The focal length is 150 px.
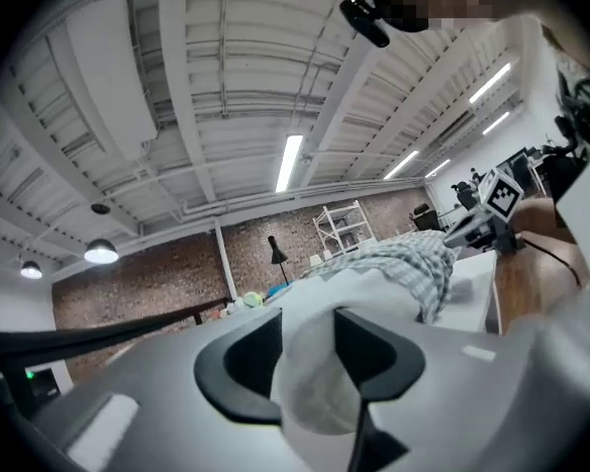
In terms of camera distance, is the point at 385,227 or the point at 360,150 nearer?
the point at 360,150

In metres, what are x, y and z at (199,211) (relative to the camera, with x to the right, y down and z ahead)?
(-1.859, -0.465, 2.716)

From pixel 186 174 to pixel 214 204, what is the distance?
29.07 inches

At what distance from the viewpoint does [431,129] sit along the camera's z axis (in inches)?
101.55

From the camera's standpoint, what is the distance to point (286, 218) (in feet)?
11.489

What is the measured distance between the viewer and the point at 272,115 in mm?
1800

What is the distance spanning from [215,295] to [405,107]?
506.2 centimetres

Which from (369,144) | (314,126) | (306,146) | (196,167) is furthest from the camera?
(369,144)

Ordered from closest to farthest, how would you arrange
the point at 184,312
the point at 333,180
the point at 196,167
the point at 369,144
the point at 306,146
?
the point at 184,312 < the point at 196,167 < the point at 306,146 < the point at 369,144 < the point at 333,180

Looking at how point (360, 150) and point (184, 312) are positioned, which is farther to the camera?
point (360, 150)

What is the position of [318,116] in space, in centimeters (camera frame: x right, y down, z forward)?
(34.6, -184.4, 198.7)

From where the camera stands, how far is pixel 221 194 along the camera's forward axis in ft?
9.898

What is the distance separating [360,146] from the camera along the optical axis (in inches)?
116.96

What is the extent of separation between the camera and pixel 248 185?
308.4 centimetres

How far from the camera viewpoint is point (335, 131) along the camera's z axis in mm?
2012

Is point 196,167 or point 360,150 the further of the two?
point 360,150

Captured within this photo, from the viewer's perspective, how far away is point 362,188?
14.163ft

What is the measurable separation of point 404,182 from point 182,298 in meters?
7.060

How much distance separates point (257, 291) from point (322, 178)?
10.131ft

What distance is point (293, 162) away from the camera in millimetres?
2033

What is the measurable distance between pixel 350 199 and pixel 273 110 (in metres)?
3.144

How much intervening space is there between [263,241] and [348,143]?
8.963ft

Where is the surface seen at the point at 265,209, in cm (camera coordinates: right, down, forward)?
(-67.8, -59.6, 342.1)
